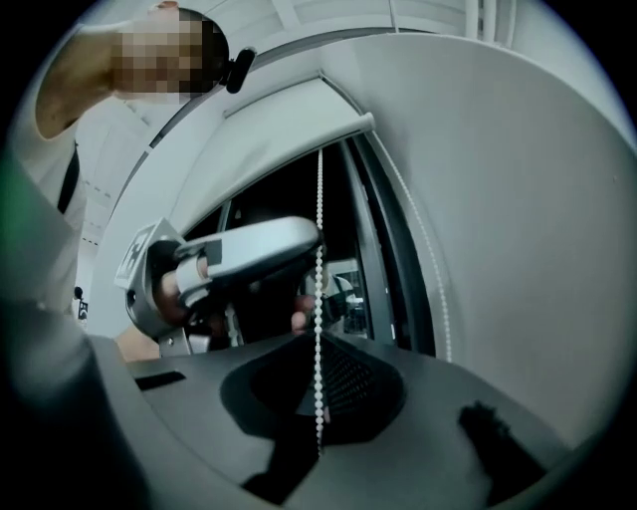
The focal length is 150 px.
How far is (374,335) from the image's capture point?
22.0 cm

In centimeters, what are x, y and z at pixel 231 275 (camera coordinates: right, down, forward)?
(-5.2, 1.2, 8.1)

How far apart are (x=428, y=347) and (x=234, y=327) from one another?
23.9 centimetres

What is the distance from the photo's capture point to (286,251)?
0.291ft

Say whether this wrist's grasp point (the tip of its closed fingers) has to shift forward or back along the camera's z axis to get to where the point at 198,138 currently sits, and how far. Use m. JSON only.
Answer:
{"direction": "forward", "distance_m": 0.480}

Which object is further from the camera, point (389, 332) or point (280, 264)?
point (389, 332)

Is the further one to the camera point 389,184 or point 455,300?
point 389,184

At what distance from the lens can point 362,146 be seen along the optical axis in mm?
305

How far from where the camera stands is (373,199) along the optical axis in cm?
27.0

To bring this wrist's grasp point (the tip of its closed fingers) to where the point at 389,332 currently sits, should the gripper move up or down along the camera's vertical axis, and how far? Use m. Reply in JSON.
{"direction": "down", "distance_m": 0.072}

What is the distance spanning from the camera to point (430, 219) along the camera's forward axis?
14.9cm

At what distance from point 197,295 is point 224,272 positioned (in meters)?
0.03

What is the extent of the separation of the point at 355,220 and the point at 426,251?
149mm

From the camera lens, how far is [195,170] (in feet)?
1.74

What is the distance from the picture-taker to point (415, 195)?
0.17 m

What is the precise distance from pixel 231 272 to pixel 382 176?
301 millimetres

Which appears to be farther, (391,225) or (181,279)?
(391,225)

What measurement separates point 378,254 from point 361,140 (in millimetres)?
288

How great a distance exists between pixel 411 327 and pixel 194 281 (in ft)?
0.80

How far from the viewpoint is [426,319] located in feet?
0.57

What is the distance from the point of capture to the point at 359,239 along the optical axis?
0.906 feet

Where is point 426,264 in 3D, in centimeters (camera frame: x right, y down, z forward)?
(14.4, 1.3, 17.9)

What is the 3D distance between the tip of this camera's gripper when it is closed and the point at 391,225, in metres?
0.20

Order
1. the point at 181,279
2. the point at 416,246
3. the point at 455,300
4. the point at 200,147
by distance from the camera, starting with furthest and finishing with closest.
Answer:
the point at 200,147, the point at 416,246, the point at 455,300, the point at 181,279

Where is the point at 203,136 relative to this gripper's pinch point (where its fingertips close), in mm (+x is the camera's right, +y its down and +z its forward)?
(-687, -754, 511)

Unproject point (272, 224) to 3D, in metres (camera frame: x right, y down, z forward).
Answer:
(-0.030, -0.019, 0.091)

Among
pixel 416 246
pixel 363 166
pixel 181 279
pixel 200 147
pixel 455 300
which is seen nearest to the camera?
pixel 181 279
